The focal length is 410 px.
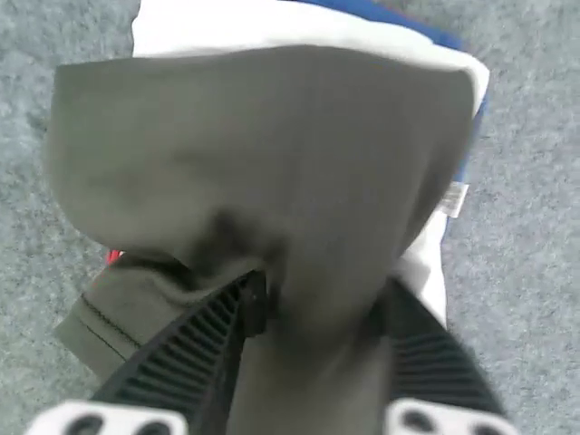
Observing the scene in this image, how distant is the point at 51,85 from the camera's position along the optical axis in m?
0.200

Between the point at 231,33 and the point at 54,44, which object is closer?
the point at 231,33

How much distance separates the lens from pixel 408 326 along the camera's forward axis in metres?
0.106

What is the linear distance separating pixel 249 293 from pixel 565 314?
24.5cm

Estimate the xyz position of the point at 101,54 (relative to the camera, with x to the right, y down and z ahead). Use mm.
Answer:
(-97, -81, 203)

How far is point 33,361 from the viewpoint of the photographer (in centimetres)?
21.2

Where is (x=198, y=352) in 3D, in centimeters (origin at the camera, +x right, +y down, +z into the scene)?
(-2.3, 3.1, 9.4)

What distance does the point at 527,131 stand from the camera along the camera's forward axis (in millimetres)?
250

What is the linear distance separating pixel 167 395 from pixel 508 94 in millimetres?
247

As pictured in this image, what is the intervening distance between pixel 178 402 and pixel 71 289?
0.162m

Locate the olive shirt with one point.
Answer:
[273, 146]

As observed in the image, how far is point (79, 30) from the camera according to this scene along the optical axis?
0.654ft

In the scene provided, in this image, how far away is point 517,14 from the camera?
0.784 ft

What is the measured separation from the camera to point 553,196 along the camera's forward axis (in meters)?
0.258

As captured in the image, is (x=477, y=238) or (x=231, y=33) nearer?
(x=231, y=33)

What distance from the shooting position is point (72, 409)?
7.3 cm

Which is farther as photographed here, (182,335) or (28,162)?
(28,162)

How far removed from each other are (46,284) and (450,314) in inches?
9.06
